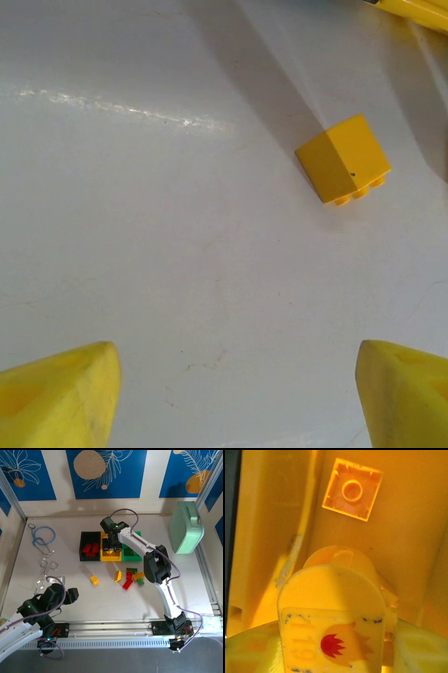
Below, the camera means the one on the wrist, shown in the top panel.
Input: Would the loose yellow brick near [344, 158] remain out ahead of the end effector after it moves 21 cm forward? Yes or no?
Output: No
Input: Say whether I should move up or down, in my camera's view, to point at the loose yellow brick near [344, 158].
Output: Up
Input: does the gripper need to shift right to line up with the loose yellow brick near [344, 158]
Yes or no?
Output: Yes
